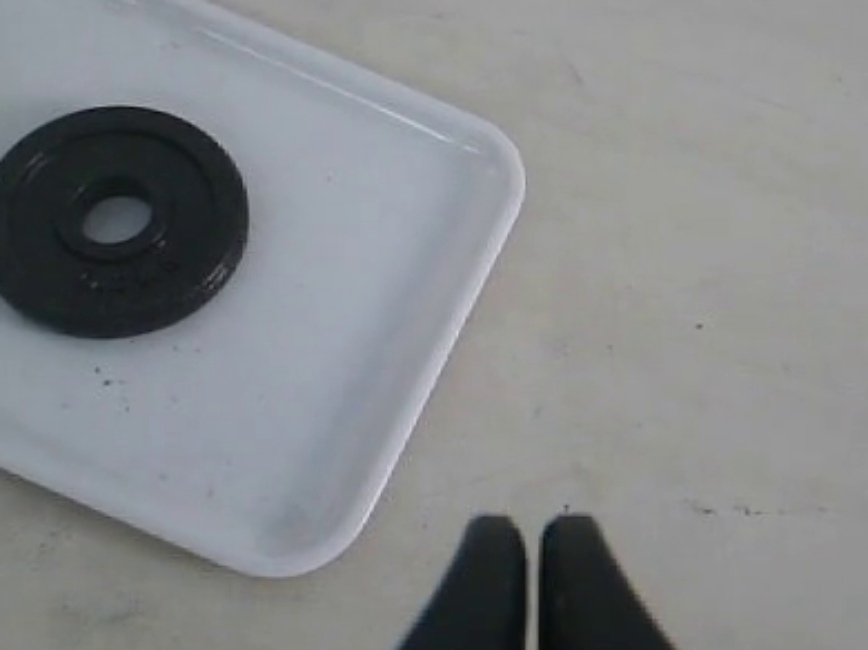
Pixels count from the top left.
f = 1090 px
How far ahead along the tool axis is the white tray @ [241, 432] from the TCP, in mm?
Around 238 millimeters forward.

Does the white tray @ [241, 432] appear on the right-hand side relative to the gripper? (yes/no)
no

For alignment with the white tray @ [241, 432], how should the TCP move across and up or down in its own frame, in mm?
The gripper should go 104 millimeters left and 103 millimeters down.

